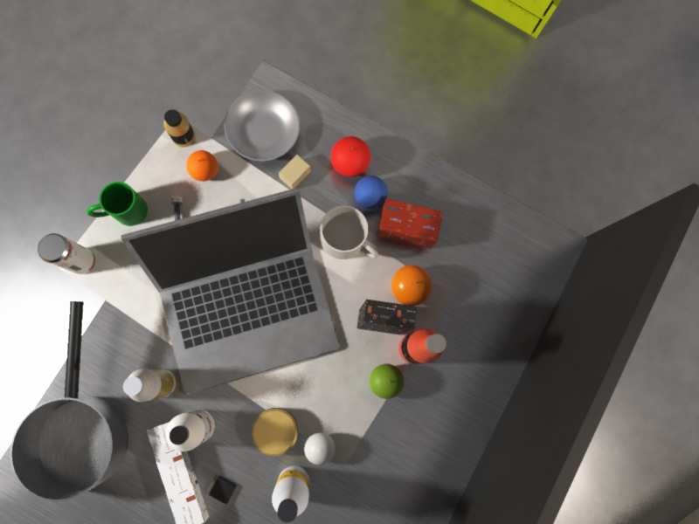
### Find out if the box seen at column 386, row 317 is farther than 170 cm from the camera
Answer yes or no.
No.

### The ball seen at column 370, row 192 is how far from the camera?
114.0 cm.

### Estimate depth: the bottle seen at column 421, row 347.
97.6 cm.

